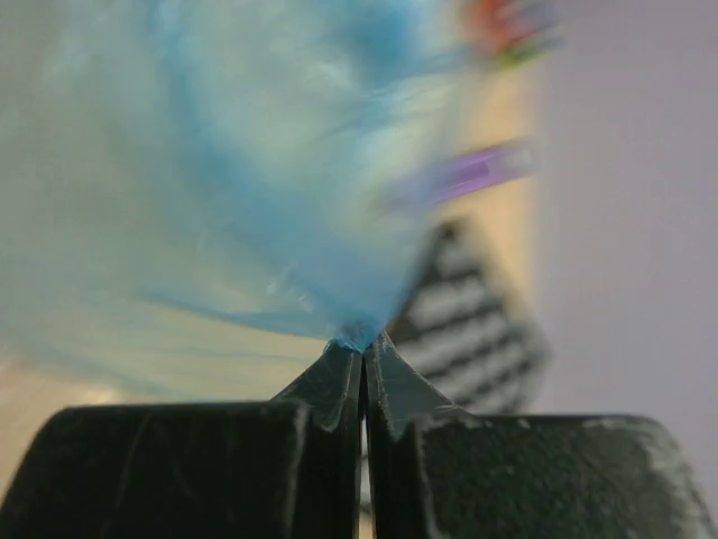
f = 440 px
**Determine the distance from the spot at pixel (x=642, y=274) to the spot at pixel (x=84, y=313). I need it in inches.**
24.9 in

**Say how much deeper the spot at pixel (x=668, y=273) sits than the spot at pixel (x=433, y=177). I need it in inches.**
4.5 in

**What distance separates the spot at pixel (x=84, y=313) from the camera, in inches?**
10.5 in

